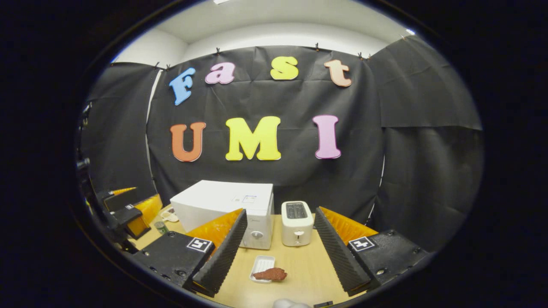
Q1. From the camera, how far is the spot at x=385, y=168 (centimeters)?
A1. 73.6 centimeters

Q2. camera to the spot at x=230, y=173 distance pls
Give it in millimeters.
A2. 867 millimeters

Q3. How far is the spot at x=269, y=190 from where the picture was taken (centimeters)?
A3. 57.7 centimeters

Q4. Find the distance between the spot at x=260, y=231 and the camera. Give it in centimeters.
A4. 41.2 centimeters

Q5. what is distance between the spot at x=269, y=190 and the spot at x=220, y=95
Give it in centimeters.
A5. 78.7 centimeters

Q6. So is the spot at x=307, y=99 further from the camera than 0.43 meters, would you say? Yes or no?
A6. yes

